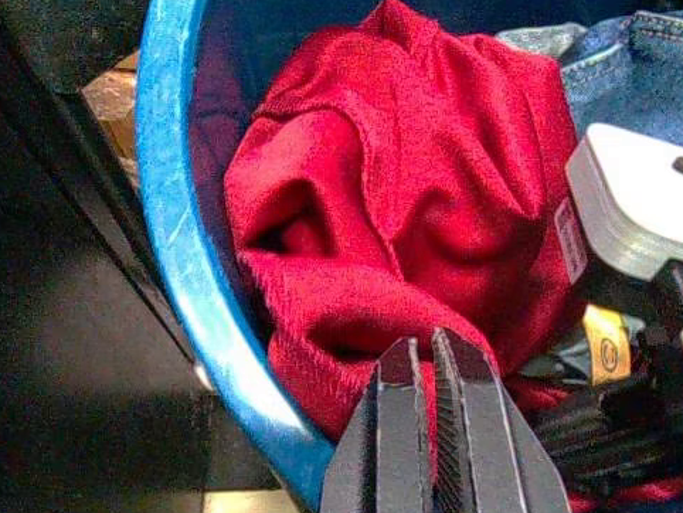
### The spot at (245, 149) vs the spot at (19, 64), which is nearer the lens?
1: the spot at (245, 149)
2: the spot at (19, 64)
1: the spot at (245, 149)

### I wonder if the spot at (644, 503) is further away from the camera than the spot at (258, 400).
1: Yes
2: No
1: Yes

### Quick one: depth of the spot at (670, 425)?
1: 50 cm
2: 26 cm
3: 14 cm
3: 14 cm

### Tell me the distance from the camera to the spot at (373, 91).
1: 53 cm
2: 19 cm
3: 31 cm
2: 19 cm

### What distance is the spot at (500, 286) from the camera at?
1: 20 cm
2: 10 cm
1: 20 cm

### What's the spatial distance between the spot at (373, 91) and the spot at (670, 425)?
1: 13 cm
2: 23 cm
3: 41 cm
1: 13 cm

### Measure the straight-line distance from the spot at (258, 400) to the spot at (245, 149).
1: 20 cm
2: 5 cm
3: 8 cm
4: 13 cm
3: 8 cm

